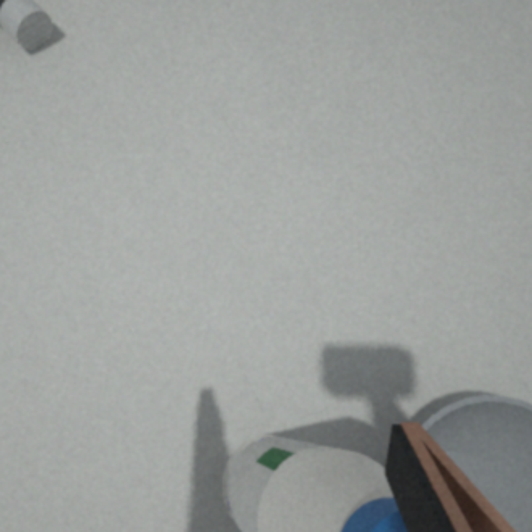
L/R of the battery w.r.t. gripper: left
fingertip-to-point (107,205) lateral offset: left by 0.07 m
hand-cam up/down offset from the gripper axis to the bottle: down by 0.04 m
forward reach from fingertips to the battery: 0.23 m
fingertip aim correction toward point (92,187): left by 0.07 m; up by 0.02 m
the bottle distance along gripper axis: 0.02 m
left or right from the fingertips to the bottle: right
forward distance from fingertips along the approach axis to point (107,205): 0.19 m
